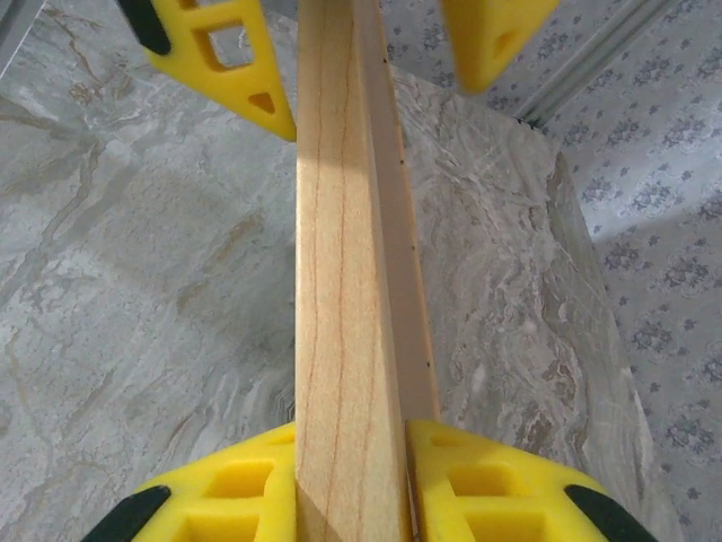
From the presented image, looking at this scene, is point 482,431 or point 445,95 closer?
point 482,431

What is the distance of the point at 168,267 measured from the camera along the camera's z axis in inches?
13.38

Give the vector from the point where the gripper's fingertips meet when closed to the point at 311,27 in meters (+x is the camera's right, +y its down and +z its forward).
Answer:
(-0.013, -0.093, 0.010)

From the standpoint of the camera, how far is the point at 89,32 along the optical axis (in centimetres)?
40.6

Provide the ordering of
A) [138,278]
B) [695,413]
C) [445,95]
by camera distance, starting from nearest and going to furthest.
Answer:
1. [138,278]
2. [695,413]
3. [445,95]

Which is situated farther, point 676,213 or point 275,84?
point 676,213

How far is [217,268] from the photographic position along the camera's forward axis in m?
0.358

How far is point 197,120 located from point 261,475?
41.3 cm

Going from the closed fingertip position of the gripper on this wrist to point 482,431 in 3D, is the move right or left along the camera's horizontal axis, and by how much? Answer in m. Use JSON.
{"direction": "right", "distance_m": 0.110}

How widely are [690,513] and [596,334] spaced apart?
20.8 cm

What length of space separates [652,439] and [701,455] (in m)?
0.046

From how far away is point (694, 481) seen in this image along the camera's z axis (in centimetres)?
47.8

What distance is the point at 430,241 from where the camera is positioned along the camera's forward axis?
0.489m

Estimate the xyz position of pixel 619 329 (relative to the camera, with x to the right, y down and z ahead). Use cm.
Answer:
(34.4, 7.7, 58.5)

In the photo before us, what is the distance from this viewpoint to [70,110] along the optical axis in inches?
14.21

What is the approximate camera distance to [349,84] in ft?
0.313

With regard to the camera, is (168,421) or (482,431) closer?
(168,421)

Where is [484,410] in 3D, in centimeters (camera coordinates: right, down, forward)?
(11.6, 13.2, 41.9)

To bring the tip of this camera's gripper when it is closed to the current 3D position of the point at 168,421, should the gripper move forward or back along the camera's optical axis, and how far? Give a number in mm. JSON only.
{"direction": "forward", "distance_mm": 199}

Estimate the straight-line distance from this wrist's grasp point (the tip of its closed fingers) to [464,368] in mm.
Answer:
355

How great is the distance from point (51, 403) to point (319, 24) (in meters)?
0.281

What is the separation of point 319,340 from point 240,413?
0.268m

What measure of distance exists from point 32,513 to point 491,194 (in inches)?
21.45

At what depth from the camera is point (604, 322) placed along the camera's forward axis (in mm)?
572

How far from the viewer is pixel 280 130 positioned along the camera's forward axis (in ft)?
0.357

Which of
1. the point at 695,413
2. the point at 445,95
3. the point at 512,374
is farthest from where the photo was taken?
the point at 445,95

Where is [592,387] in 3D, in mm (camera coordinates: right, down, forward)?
(266, 134, 504)
